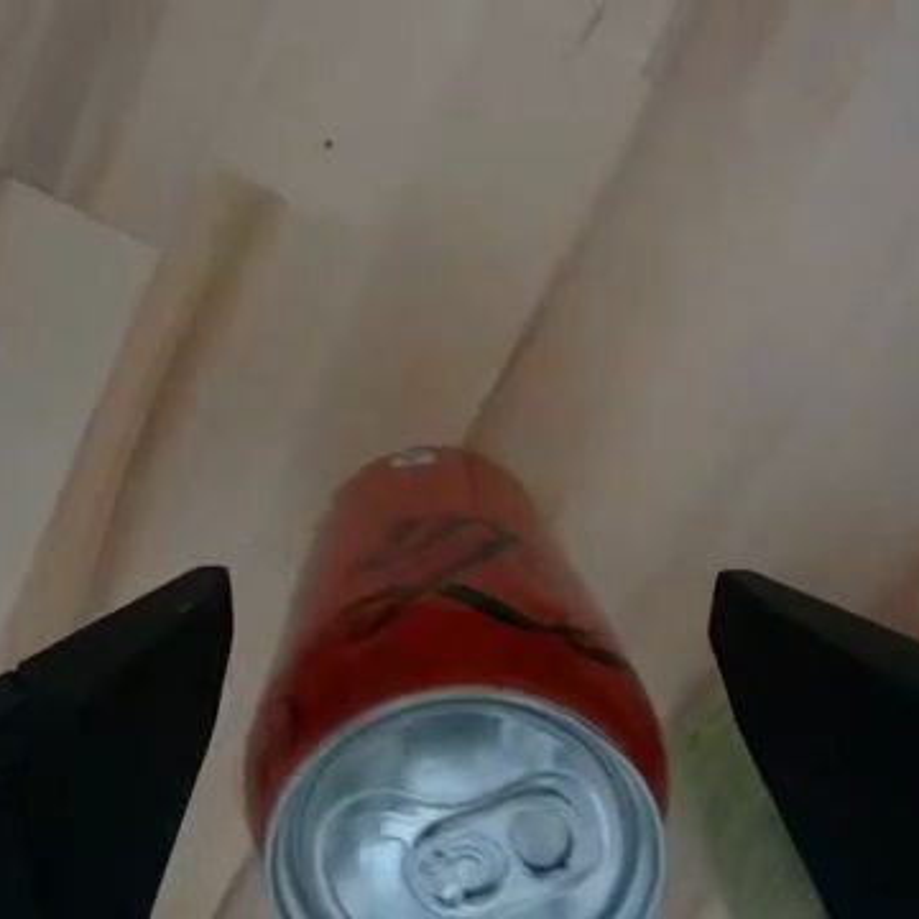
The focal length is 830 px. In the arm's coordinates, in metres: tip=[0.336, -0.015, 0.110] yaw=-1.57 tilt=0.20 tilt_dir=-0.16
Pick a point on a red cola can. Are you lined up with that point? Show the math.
Red cola can: at (453, 667)
Going straight down, the gripper lands at: (477, 600)
Gap right in the picture ~ -0.004 m
Gap up in the picture ~ -0.006 m
Picture right, in the arm's axes = (cos(yaw), sin(yaw)) = (cos(-1.57), sin(-1.57)) = (0.001, -1.000)
Picture up, in the arm's axes = (-sin(yaw), cos(yaw)) = (1.000, 0.001)
Move = gap right * picture right + gap up * picture up = -0.004 * (0.001, -1.000) + (-0.006) * (1.000, 0.001) = (-0.006, 0.004) m
Target = tip + move = (0.336, -0.015) + (-0.006, 0.004) = (0.330, -0.011) m
Length of the move = sqrt((-0.006)**2 + 0.004**2) = 0.007 m
Lined up (within 0.02 m)? 0.007 < 0.02, so yes
